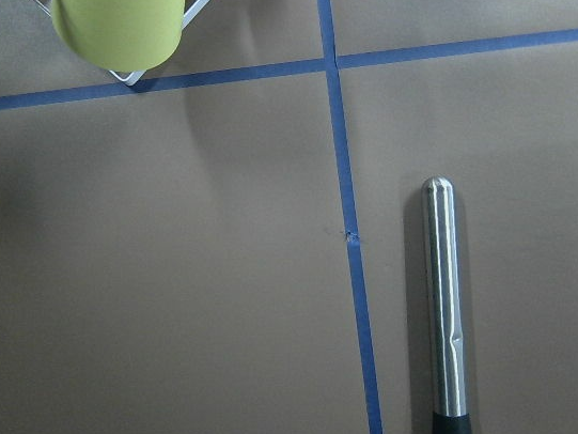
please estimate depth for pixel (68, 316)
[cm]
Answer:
37.3 centimetres
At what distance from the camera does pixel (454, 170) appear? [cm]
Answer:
38.3 centimetres
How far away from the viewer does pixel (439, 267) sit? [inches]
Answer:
14.5 inches
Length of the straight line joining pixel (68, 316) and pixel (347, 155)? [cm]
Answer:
24.5 centimetres
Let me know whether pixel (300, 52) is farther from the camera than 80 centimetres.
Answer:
no
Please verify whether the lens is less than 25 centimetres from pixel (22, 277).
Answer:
no
